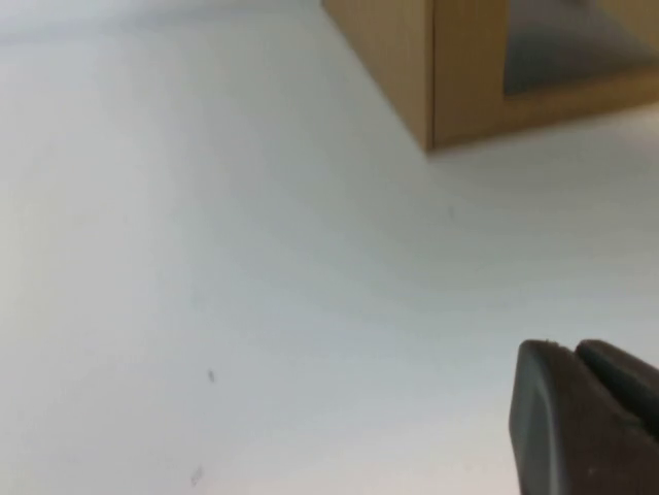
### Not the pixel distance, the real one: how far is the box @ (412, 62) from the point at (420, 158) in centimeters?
5.7

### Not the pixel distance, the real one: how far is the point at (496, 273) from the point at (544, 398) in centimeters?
21.9

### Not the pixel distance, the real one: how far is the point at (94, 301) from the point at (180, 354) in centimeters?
6.4

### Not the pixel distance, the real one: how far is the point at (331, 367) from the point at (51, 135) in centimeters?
29.6

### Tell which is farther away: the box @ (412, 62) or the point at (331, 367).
box @ (412, 62)

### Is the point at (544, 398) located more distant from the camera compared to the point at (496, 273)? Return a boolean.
False

